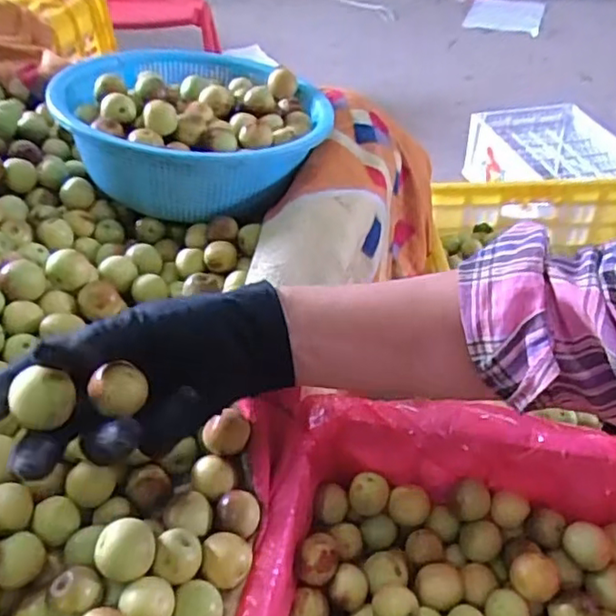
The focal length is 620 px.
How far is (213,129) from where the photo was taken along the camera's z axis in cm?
55.7

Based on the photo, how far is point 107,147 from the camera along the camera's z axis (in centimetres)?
52.0

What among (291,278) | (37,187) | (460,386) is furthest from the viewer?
(37,187)

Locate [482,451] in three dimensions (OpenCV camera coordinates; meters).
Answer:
(0.125, 0.103, 0.443)

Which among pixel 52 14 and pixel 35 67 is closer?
pixel 35 67

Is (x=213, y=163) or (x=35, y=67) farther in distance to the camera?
(x=35, y=67)

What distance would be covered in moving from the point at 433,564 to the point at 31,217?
1.466ft

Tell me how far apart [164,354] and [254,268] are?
0.17 m

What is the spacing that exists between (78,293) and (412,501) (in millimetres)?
297

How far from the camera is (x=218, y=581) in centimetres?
35.4

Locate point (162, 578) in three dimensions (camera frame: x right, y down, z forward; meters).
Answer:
(-0.080, 0.149, 0.341)

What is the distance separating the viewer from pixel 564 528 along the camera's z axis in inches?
17.53

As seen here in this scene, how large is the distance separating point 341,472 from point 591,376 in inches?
8.39

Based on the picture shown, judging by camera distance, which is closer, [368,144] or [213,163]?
[213,163]

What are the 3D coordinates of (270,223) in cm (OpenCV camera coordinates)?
(-3.3, -7.3, 53.4)

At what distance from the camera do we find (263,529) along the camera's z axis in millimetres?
387

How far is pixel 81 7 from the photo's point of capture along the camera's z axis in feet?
3.19

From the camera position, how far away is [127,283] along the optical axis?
51.5cm

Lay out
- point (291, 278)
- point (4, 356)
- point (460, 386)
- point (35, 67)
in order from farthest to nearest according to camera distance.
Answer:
1. point (35, 67)
2. point (291, 278)
3. point (4, 356)
4. point (460, 386)

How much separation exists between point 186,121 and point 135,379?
0.32m

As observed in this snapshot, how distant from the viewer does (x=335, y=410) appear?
45.2 cm

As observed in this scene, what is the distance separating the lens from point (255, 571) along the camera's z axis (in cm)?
37.0

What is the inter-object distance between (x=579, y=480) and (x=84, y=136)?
18.85 inches
